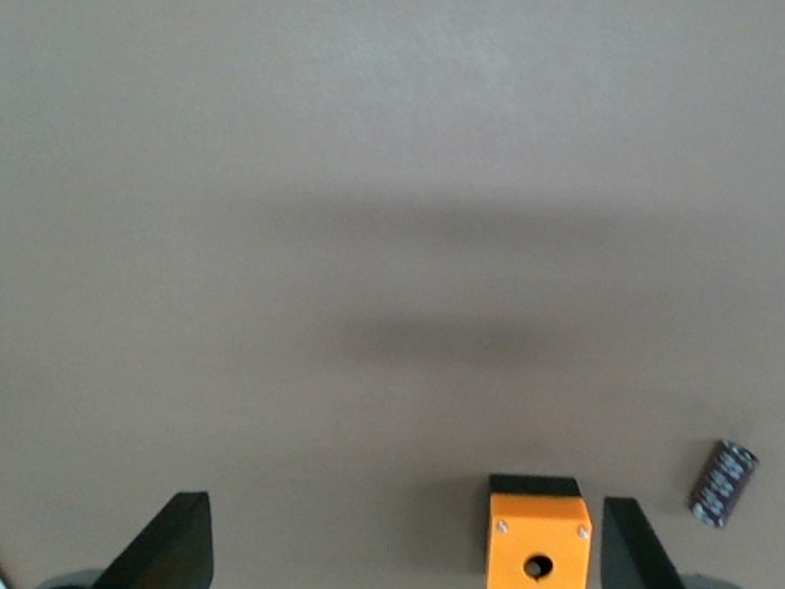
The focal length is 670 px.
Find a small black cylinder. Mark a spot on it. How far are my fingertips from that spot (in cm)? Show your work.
Where the fingertips would meet: pixel (413, 514), depth ~ 16.4 cm
Small black cylinder: pixel (727, 481), depth ~ 51.1 cm
Ahead = object depth - fingertip depth = 51.1 - 16.4 = 34.7 cm
Right of the fingertips ~ 21.9 cm
Down from the fingertips ~ 10.2 cm
Total distance = sqrt(ahead**2 + right**2 + down**2) = sqrt(34.7**2 + 21.9**2 + 10.2**2) = 42.3 cm
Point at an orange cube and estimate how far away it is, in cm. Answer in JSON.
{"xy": [537, 553], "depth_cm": 48.4}
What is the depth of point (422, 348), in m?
0.515
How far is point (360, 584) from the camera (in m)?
0.560
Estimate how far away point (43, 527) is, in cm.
55.1
